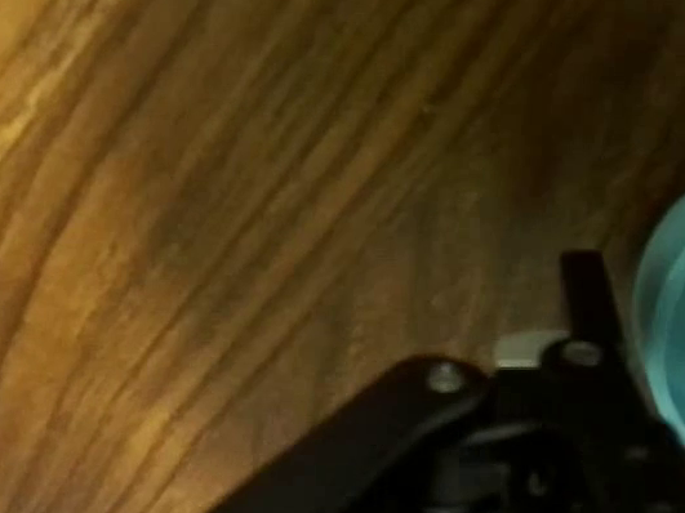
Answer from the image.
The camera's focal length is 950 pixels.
Given the point at [163, 330] and the point at [369, 16], return the one closer to the camera. Format: JSON
Answer:
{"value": "point at [369, 16]"}
Estimate the distance that separates the point at [325, 35] and the point at [591, 87]. I need it in inches. Format: JSON
Answer:
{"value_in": 2.0}
What's the depth to the point at [591, 87]? I need it in inches. Format: JSON
Answer:
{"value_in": 6.8}
distance camera the point at [325, 35]
I need it in inches. Format: JSON
Answer:
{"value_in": 6.8}
depth of the point at [441, 215]
I need it in inches. Format: JSON
Answer:
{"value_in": 7.4}
